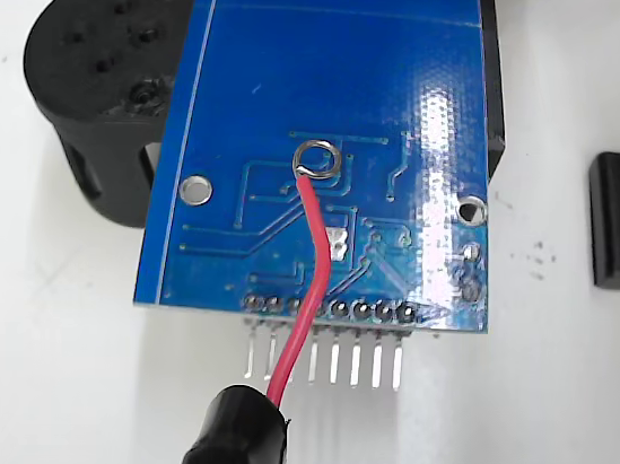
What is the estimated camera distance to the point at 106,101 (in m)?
0.219

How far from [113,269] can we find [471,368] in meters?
0.130

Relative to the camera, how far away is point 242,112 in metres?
0.211

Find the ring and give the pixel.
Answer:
(316, 159)

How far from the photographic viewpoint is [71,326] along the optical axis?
26.3 centimetres

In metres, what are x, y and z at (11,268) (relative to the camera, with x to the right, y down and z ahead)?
(-0.113, 0.013, 0.274)

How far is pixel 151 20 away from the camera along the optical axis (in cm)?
23.0

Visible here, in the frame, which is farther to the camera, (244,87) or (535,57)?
(535,57)

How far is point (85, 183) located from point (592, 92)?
0.675ft

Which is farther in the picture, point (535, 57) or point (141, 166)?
point (535, 57)

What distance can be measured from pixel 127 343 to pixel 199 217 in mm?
84

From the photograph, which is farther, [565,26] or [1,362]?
[565,26]

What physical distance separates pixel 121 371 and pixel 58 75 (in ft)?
0.337

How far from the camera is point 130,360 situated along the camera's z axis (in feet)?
0.846

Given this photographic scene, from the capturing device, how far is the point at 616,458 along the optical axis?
0.238m

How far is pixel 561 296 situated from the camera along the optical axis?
0.866ft

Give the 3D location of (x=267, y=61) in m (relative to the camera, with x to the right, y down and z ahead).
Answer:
(-0.012, -0.049, 0.218)

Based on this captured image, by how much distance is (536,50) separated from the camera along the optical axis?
0.310m
